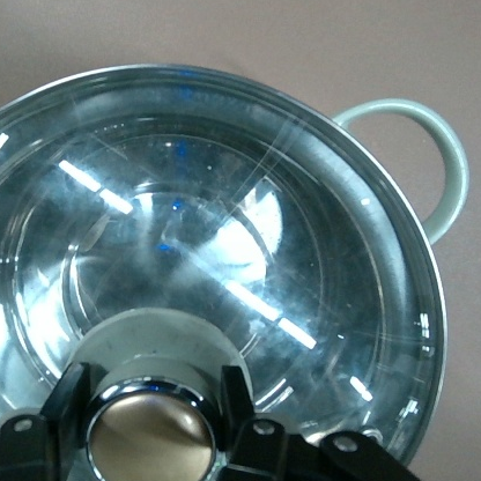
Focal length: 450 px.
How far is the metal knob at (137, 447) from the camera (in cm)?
13.6
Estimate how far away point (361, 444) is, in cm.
10.7
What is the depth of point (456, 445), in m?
0.35
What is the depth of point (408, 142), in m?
0.30
